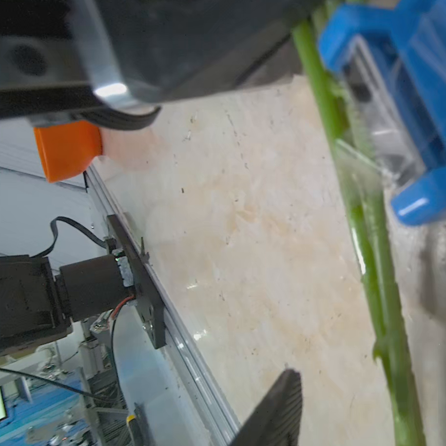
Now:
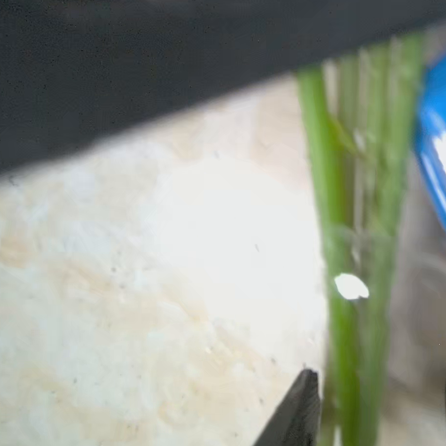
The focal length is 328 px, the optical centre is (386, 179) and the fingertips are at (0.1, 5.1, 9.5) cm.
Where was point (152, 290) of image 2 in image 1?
[309, 232]
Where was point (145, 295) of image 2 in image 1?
[306, 236]
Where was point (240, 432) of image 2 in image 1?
[367, 354]
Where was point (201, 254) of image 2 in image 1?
[332, 200]
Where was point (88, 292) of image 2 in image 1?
[280, 236]
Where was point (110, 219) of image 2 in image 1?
[285, 182]
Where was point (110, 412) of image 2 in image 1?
[296, 327]
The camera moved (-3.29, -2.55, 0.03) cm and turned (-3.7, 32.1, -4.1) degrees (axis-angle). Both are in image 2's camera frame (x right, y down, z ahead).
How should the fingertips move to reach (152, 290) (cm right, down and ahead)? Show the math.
In image 1: (309, 232)
Lens distortion: small
Corrected for the turn = (309, 232) rotated by (3.7, -32.1, 4.1) degrees = (52, 210)
Parallax in x = 52 - 152 = -100 px
Pixels from centre = 52 - 386 = -334 px
Depth = (focal length * move right - pixels from centre * move ahead) / parallax = (328 * (-3.29) - (-334) * 0.03) / (-100) = (-1079.12 - (-10.02)) / (-100) = -1069.1 / (-100) = 10.7 cm
Right of the camera ≈ -7.6 cm
Down from the camera ≈ 3.4 cm
Offset = (right, down, depth) - fingertips = (-7.6, 3.4, 10.7) - (0.1, 5.1, 9.5) = (-7.7, -1.7, 1.2) cm
Between the fingers? no
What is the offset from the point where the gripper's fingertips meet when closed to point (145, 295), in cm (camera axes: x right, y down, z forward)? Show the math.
In image 1: (306, 236)
Lens distortion: small
Corrected for the turn = (306, 236) rotated by (3.7, -32.1, 4.1) degrees = (46, 215)
Parallax in x = 46 - 145 = -99 px
Pixels from centre = 46 - 386 = -340 px
Depth = (focal length * move right - pixels from centre * move ahead) / parallax = (328 * (-3.29) - (-340) * 0.03) / (-99) = (-1079.12 - (-10.2)) / (-99) = -1068.92 / (-99) = 10.8 cm
Right of the camera ≈ -8.0 cm
Down from the camera ≈ 3.6 cm
Offset = (right, down, depth) - fingertips = (-8.0, 3.6, 10.8) - (0.1, 5.1, 9.5) = (-8.1, -1.5, 1.3) cm
Between the fingers? no
